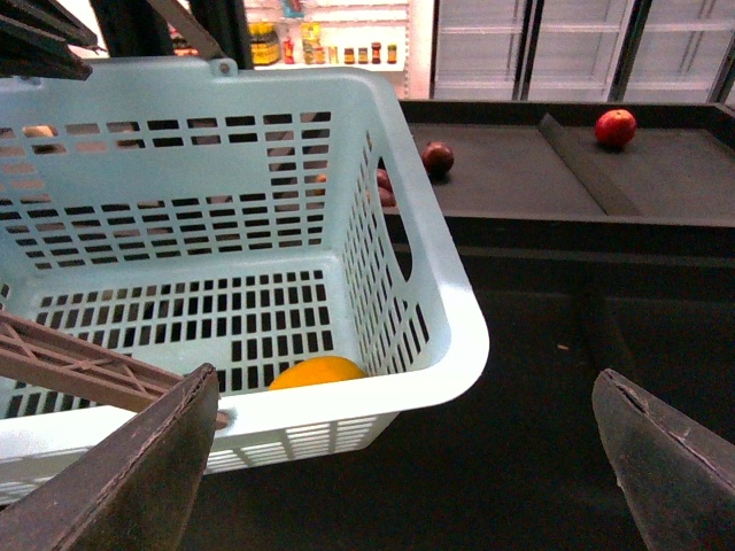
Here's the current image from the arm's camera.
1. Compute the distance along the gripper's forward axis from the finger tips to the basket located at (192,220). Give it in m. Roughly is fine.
Around 0.33 m to go.
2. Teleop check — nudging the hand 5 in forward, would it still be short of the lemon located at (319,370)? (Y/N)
Y
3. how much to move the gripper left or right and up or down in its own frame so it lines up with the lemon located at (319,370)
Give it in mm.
In the end effector's frame, pointing the fingers straight at the lemon located at (319,370) calls for a shift of 45 mm to the left and 162 mm down.
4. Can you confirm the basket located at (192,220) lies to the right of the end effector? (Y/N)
N
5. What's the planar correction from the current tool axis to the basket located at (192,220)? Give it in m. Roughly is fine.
Shift 0.18 m to the left and 0.10 m down.
